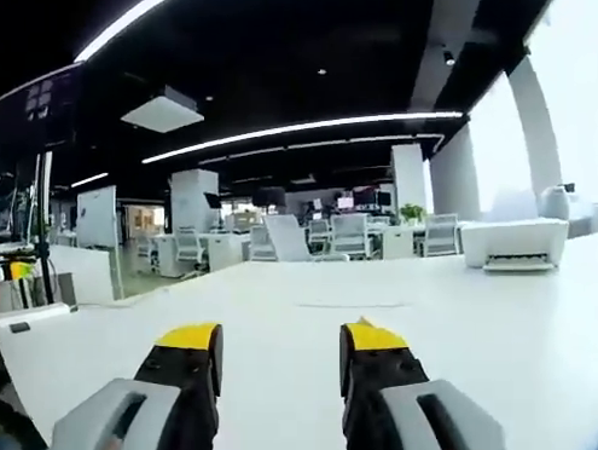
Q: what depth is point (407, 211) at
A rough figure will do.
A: 351 centimetres
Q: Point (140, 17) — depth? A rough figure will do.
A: 116 centimetres
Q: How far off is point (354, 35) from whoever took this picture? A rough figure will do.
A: 206 centimetres
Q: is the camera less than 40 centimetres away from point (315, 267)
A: No
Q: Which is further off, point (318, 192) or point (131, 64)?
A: Point (318, 192)
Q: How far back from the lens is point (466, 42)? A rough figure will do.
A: 184 centimetres
